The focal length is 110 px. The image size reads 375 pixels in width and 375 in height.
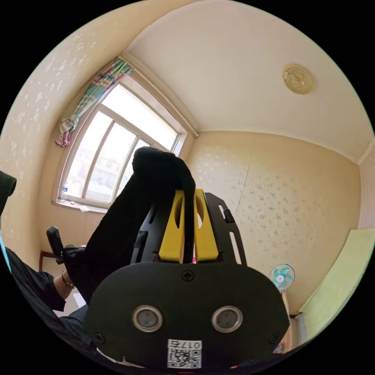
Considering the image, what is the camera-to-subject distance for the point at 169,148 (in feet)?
7.466
